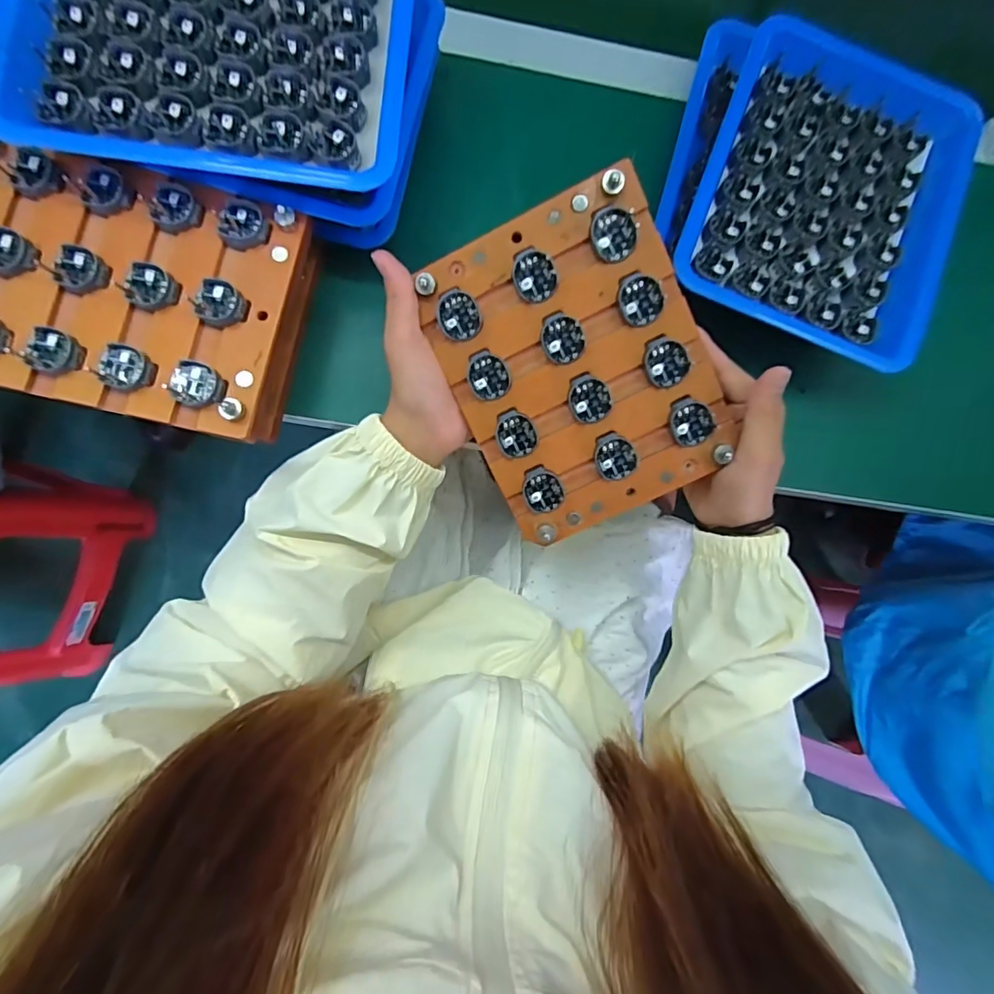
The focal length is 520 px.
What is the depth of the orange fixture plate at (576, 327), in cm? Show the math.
Edges: (513, 218), (644, 503)
Real span ≈ 19.4 cm
Apparent span = √((644 - 513)² + (503 - 218)²) = 314 px
Distance = focal length × real span / apparent span = 520 × 19.4 / 314 = 32.1 cm
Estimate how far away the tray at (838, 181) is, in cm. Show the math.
Edges: (854, 44), (772, 327)
Real span ≈ 20.1 cm
Apparent span = √((854 - 772)² + (327 - 44)²) = 295 px
Distance = focal length × real span / apparent span = 520 × 20.1 / 295 = 35.4 cm
